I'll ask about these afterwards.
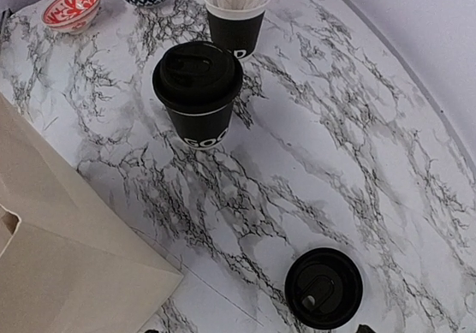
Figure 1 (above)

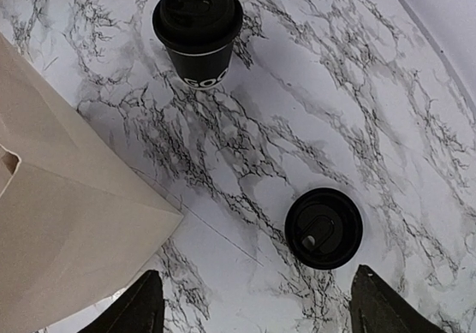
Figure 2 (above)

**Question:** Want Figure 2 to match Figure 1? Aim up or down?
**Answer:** up

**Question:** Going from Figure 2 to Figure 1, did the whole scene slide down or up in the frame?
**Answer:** down

